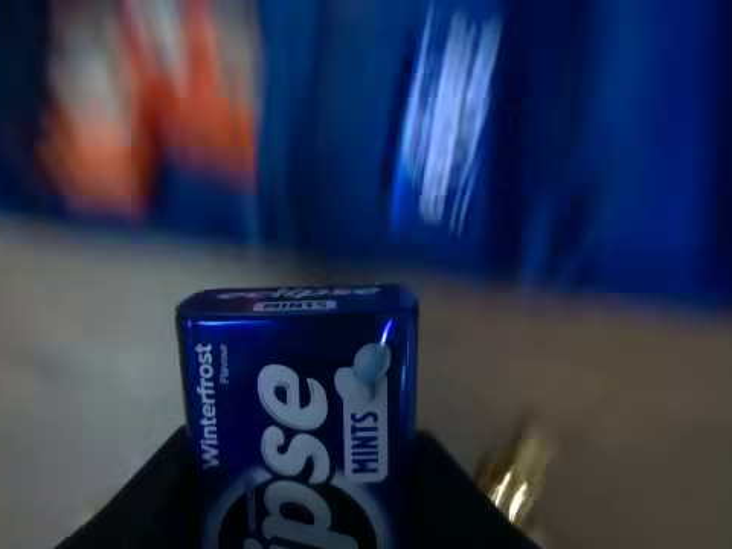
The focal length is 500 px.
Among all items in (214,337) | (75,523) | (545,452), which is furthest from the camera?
(545,452)

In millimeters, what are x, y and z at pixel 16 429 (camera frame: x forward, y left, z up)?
(159, 119, -53)

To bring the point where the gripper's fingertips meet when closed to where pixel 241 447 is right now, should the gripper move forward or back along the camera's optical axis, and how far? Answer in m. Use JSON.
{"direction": "back", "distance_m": 0.026}

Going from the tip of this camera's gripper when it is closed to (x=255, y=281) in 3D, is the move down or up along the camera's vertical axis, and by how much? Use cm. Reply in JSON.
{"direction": "up", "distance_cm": 2.9}

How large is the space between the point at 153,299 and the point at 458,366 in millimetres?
111

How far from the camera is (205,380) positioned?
7.2cm

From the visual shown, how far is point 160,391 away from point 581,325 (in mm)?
154

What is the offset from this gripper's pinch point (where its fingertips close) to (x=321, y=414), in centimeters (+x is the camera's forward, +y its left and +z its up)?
(-2.5, -0.1, 1.1)

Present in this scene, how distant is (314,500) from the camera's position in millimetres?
75

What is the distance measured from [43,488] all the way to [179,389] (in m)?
0.057

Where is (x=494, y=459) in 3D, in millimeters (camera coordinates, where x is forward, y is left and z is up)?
(186, -47, -68)

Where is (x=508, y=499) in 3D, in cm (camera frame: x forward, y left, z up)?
(18.5, -5.2, -8.2)

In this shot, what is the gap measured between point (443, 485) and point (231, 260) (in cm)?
12.0

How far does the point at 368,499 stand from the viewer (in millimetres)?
68

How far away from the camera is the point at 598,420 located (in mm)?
193

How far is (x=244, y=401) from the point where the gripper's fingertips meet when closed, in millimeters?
31

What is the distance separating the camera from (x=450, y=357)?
184 mm

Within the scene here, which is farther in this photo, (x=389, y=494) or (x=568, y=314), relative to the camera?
(x=568, y=314)

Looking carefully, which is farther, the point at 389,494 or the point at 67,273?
the point at 67,273

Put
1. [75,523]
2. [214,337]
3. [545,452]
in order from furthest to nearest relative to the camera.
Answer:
1. [545,452]
2. [75,523]
3. [214,337]

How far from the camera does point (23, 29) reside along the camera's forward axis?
0.141m

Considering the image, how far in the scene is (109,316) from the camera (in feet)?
0.541

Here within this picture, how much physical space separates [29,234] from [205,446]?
0.132 m

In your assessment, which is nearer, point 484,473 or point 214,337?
point 214,337

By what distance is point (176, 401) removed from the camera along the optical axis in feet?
0.552

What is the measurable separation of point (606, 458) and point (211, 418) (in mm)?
172

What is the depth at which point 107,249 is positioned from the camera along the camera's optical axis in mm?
165
